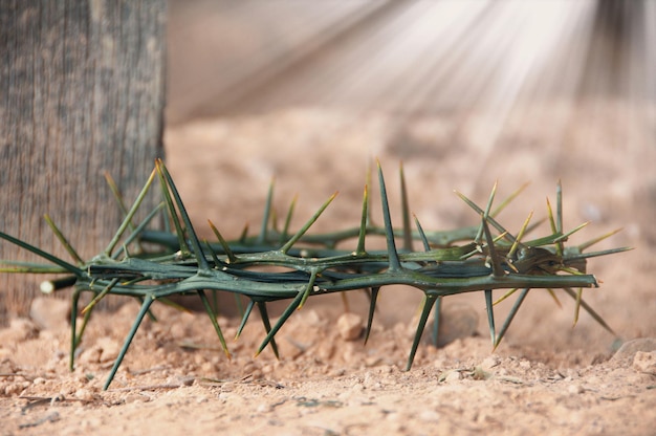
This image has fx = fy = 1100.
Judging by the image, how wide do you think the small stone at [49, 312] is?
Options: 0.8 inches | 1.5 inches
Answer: 0.8 inches
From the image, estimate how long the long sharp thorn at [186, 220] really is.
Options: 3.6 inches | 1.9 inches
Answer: 1.9 inches
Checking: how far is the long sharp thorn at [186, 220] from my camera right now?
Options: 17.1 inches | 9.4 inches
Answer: 17.1 inches
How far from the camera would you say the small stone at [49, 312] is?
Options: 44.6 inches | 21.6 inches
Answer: 21.6 inches
